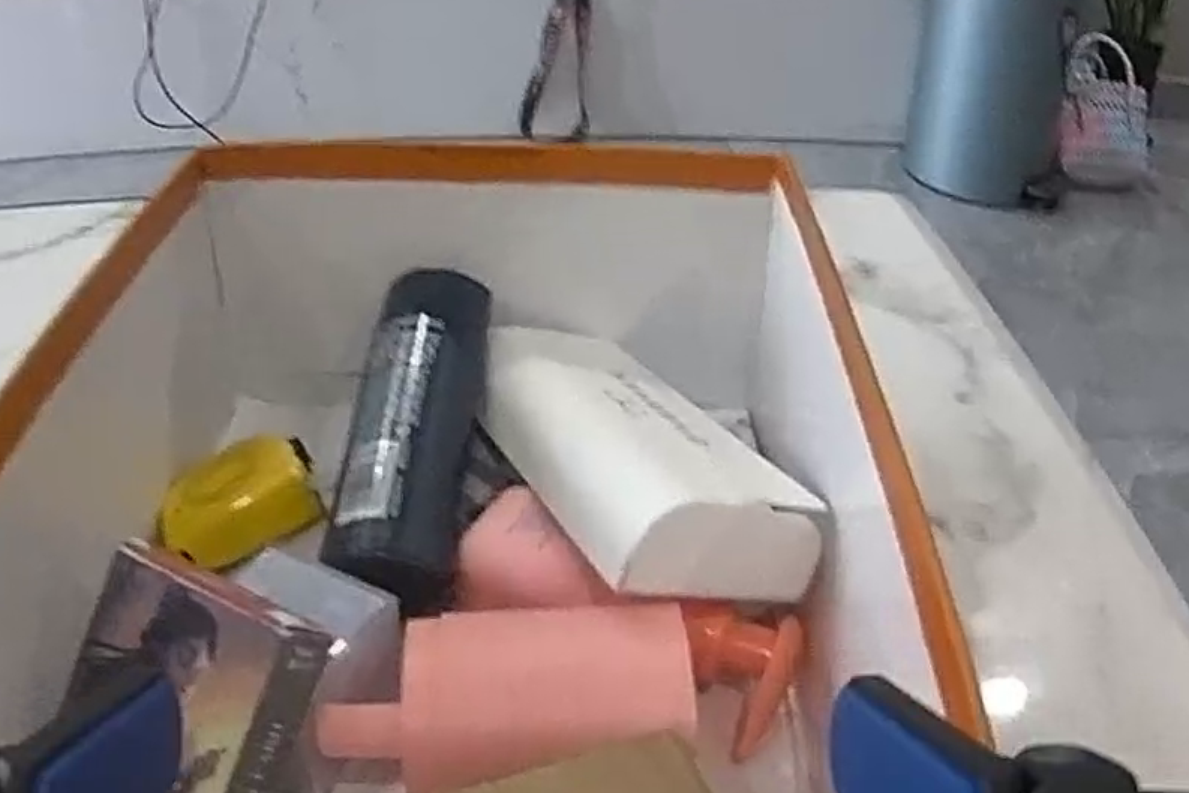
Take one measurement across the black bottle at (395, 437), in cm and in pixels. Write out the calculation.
True span: about 3.6 cm
Edges: (351, 428), (467, 452)
Span in the image = sqrt((467 - 351)^2 + (452 - 428)^2) = 118 px
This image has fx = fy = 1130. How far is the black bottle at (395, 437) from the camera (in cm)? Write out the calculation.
Distance = focal length * true span / span in the image = 1130 * 3.6 / 118 = 34.5 cm
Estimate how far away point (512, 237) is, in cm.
39.4
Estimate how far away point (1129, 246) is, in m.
1.488
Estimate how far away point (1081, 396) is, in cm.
116.9
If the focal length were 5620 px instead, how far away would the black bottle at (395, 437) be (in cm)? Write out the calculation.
Distance = focal length * true span / span in the image = 5620 * 3.6 / 118 = 171.5 cm
